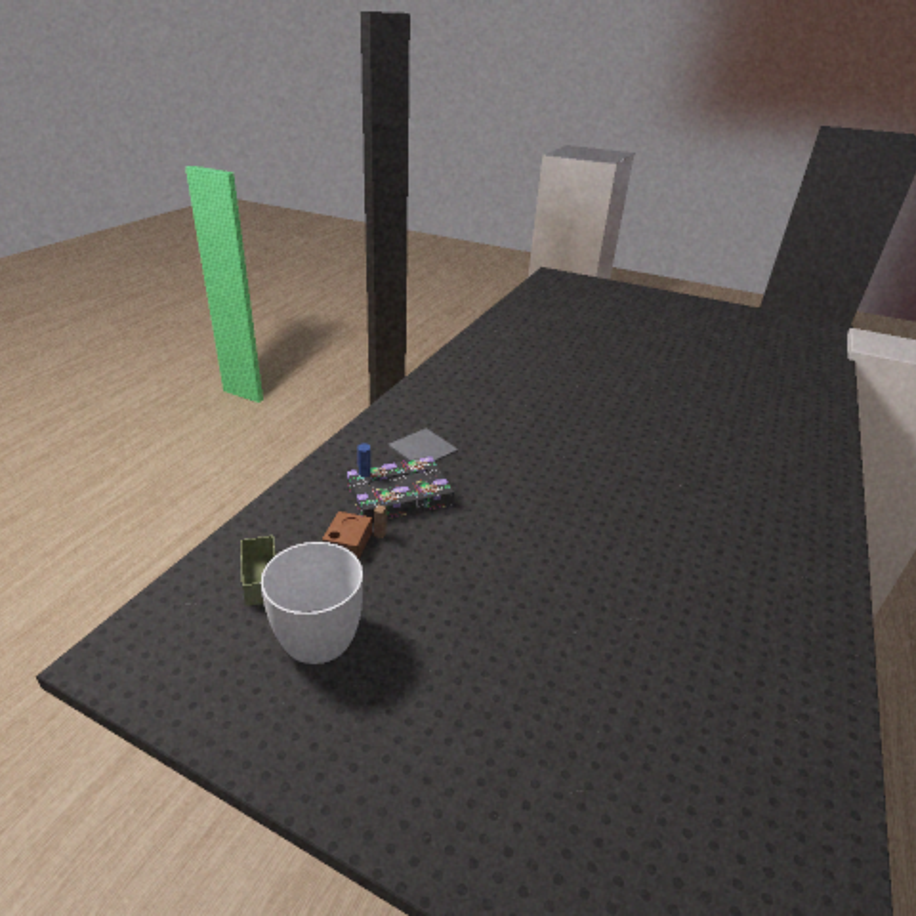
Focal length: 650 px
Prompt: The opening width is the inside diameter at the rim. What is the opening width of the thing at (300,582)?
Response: Approximately 0.125 metres

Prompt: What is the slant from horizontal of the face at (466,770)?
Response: Approximately 0°

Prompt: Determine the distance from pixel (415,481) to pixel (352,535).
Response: Approximately 0.186 metres

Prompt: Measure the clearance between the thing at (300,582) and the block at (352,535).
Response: Approximately 0.097 metres

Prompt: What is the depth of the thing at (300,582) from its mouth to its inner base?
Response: Approximately 0.114 metres

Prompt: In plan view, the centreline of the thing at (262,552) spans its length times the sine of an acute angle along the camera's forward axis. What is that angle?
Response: Approximately 73°

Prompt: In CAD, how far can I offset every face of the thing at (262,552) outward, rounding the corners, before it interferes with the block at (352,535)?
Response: Approximately 0.074 metres

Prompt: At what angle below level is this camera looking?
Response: Approximately 34°

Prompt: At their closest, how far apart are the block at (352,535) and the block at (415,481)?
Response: Approximately 0.018 metres

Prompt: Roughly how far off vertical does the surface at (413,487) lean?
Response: Approximately 86°

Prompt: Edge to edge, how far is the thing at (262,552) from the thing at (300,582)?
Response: Approximately 0.031 metres

